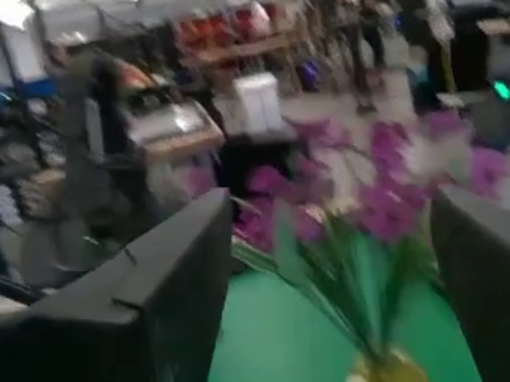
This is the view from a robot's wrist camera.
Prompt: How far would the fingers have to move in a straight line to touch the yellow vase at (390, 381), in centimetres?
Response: about 36.6 cm

